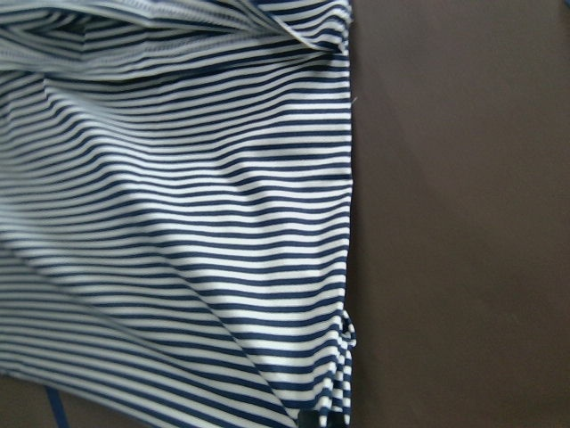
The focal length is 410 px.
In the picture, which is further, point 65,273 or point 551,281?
point 65,273

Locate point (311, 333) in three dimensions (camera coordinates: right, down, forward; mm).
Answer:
(13, 62, 212)

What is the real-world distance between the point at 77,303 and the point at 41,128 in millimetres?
135

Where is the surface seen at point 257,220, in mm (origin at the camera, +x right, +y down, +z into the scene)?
(-17, 5, 245)

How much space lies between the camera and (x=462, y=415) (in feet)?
0.746

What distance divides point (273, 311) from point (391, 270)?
71mm

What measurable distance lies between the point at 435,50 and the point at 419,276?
0.409 feet

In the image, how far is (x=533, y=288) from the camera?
21.7cm

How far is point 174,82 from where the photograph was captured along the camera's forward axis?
286 mm

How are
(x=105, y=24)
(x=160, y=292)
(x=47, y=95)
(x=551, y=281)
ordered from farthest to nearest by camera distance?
(x=47, y=95) > (x=105, y=24) > (x=160, y=292) > (x=551, y=281)

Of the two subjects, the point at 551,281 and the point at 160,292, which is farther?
the point at 160,292

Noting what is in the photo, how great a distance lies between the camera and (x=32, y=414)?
1.013ft

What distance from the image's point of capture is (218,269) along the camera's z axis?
23.7 centimetres

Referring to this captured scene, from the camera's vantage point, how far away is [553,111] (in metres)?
0.212

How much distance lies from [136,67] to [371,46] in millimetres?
165

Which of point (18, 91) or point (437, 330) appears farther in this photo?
point (18, 91)

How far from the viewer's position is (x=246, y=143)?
26.1cm

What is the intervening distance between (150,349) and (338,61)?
212 millimetres

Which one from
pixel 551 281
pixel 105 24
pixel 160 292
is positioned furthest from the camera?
pixel 105 24

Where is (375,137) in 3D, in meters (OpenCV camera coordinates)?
(0.051, -0.043, 0.234)

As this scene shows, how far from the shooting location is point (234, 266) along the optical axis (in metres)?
0.238

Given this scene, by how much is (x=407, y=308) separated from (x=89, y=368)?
0.684ft

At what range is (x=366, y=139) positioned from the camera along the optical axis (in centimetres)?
23.6
